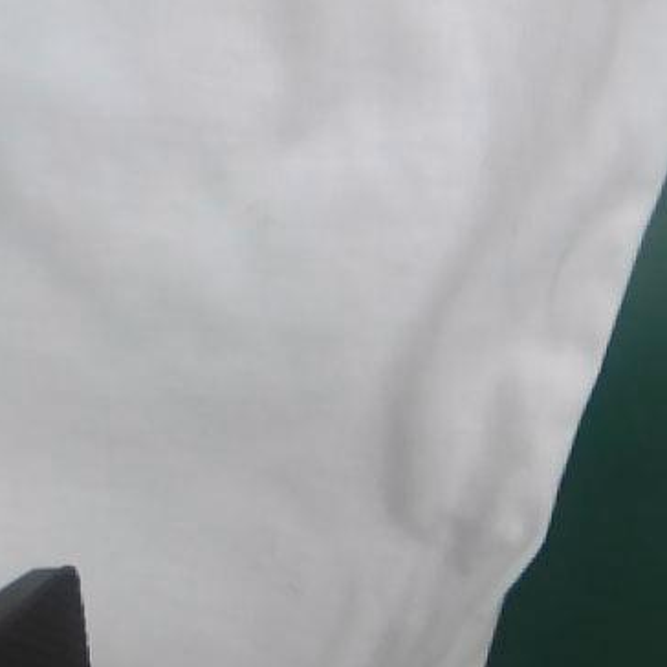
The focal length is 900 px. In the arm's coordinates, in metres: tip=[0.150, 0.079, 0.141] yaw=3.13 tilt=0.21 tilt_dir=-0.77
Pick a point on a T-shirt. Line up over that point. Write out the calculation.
T-shirt: at (204, 301)
Where the gripper would land: (427, 479)
Gap right in the image ~ -0.046 m
Gap up in the image ~ 0.035 m
Image right, in the arm's axes = (cos(yaw), sin(yaw)) = (cos(3.13), sin(3.13)) = (-1.000, 0.012)
Image up, in the arm's axes = (-sin(yaw), cos(yaw)) = (-0.012, -1.000)
Move = gap right * image right + gap up * image up = -0.046 * (-1.000, 0.012) + 0.035 * (-0.012, -1.000) = (0.046, -0.036) m
New position = tip + move = (0.150, 0.079) + (0.046, -0.036) = (0.196, 0.043) m
Length of the move = sqrt(0.046**2 + (-0.036)**2) = 0.058 m
Already lined up (within 0.02 m)? 0.058 >= 0.02, so no
